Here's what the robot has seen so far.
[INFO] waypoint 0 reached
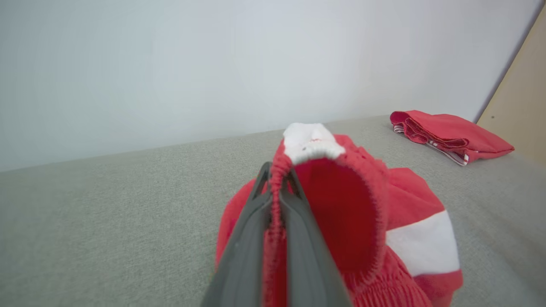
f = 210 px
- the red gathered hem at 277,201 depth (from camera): 75 mm
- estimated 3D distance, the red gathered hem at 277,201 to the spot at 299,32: 475 mm
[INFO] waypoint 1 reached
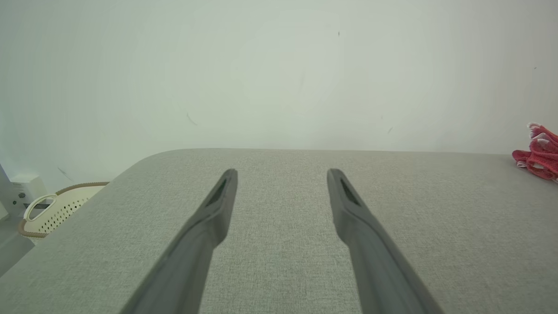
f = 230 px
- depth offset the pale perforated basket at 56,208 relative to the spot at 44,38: 114 mm
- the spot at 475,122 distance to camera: 603 mm
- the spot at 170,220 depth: 269 mm
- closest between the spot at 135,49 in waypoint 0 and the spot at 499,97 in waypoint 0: The spot at 135,49 in waypoint 0
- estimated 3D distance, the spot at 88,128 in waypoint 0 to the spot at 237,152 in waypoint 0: 308 mm
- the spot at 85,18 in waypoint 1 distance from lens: 517 mm
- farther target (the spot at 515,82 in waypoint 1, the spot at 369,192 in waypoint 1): The spot at 515,82 in waypoint 1
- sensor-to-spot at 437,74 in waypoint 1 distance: 555 mm
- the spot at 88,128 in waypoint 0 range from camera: 380 mm
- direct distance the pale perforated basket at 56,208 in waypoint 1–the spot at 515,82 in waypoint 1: 1338 mm
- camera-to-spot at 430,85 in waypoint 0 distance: 727 mm
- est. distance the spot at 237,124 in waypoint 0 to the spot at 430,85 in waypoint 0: 711 mm
